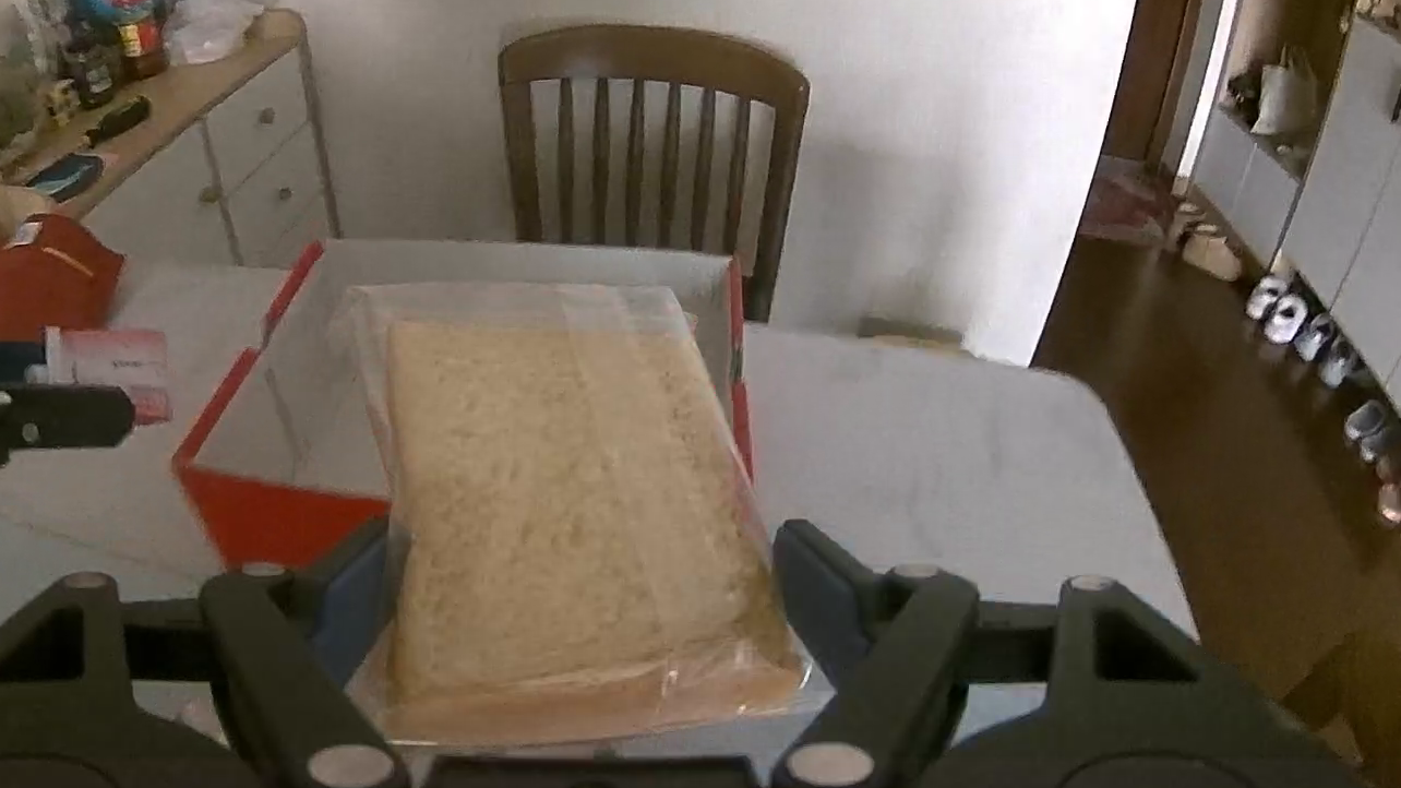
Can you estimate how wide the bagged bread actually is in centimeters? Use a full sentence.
The real-world width of the bagged bread is close to 6.3 centimeters.

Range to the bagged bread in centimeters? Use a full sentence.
In this image, the depth of the bagged bread is roughly 12.7 centimeters.

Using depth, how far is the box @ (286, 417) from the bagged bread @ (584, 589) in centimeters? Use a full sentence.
The bagged bread @ (584, 589) lies at a distance from the box @ (286, 417) of about 40.7 centimeters.

